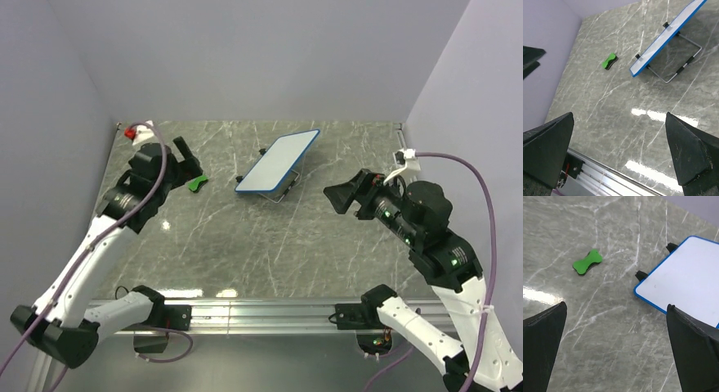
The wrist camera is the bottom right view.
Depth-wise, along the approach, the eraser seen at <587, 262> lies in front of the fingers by 23 cm.
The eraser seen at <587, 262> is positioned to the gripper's left.
